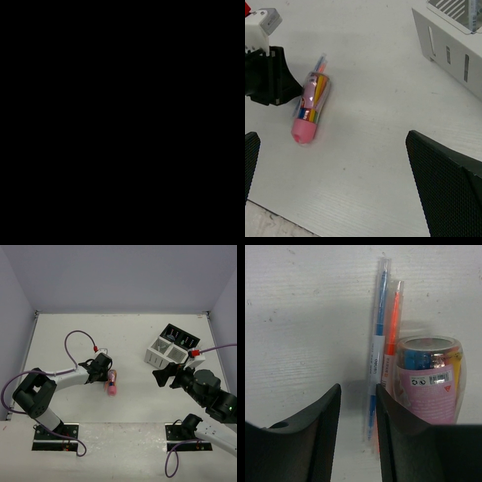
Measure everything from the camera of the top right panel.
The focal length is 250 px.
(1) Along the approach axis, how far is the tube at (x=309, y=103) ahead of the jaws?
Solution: 0.207 m.
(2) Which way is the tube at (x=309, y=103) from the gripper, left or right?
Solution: Left.
